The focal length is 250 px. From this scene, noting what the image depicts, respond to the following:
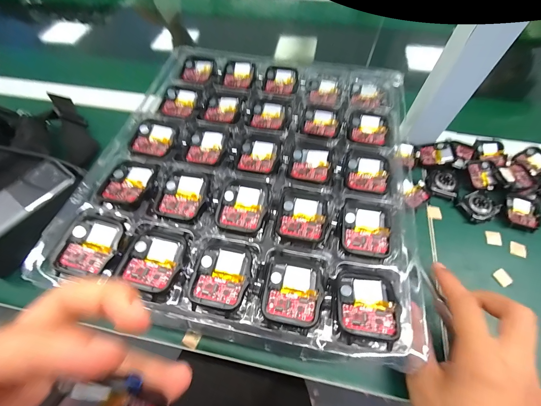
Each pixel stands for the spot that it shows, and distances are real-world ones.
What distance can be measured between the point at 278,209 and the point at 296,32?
2.276 m

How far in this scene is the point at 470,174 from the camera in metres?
0.319

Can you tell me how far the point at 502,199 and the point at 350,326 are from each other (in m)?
0.291

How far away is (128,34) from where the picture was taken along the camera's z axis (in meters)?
1.426

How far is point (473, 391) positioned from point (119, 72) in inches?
72.41

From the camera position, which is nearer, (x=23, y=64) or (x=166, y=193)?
(x=166, y=193)

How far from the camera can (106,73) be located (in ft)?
4.522

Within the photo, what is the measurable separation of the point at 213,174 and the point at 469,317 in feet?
0.761

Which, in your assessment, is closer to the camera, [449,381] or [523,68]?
[449,381]

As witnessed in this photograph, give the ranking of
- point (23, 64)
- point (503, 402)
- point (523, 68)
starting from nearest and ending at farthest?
point (503, 402), point (523, 68), point (23, 64)

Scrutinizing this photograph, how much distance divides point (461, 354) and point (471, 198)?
0.199m

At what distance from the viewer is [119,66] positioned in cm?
143.5

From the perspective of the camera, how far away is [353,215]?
19.4 centimetres

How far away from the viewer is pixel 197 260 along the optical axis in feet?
0.570

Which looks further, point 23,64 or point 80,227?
point 23,64

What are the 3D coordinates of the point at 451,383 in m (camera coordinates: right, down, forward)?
(0.129, 0.129, 0.179)

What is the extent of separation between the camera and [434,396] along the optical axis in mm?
182

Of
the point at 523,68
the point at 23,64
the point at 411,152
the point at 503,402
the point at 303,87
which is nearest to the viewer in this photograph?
the point at 503,402

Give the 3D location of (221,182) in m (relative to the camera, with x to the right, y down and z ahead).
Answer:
(-0.040, -0.017, 0.207)

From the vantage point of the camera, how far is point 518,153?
336 mm

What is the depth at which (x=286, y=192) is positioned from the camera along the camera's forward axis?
0.204 metres

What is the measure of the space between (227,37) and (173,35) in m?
0.436

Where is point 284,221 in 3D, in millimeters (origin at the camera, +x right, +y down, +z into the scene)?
(11, 14, 191)
